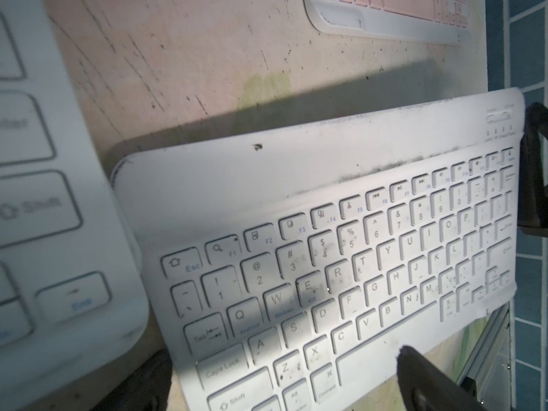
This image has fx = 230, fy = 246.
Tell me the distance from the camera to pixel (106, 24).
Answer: Approximately 8.4 cm
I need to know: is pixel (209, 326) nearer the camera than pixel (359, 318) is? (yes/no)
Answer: Yes
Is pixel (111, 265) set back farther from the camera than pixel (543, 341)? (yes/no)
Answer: No
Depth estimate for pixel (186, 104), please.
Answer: Approximately 9.7 cm
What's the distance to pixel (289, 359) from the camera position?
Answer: Approximately 9.9 cm
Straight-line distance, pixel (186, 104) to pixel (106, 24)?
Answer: Approximately 3.1 cm
